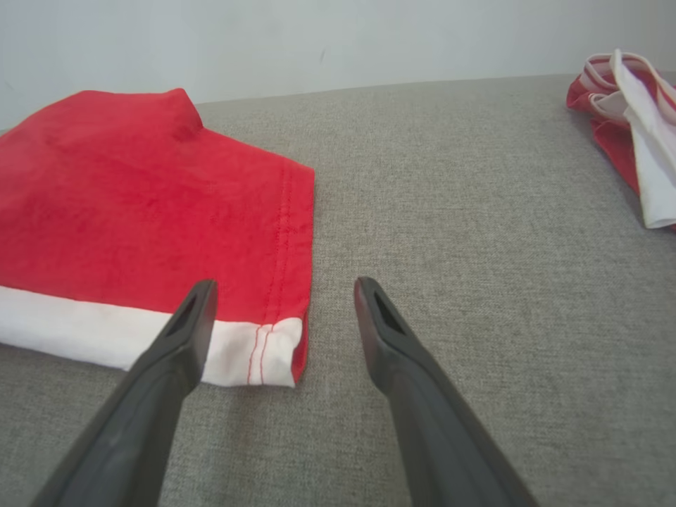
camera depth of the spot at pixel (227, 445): 12 cm
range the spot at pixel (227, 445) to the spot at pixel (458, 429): 9 cm
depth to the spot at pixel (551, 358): 13 cm
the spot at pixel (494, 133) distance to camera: 24 cm
